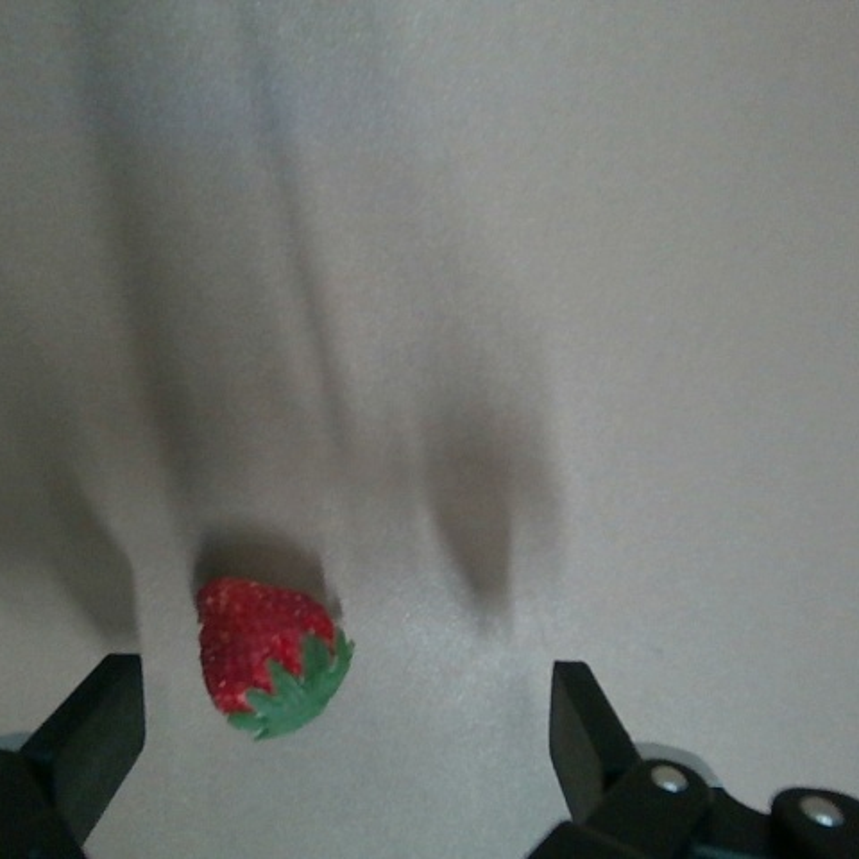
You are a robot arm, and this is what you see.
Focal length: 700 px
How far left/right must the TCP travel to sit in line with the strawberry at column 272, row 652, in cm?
Left 1.4 centimetres

